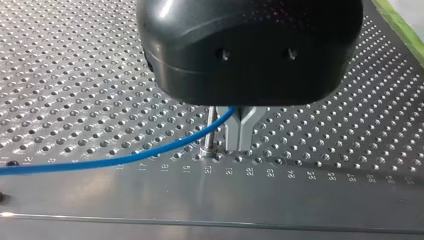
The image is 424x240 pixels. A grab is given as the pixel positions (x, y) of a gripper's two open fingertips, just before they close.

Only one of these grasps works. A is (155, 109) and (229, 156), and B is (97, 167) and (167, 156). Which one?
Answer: A

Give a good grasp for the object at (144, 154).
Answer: [[154, 143], [163, 165]]

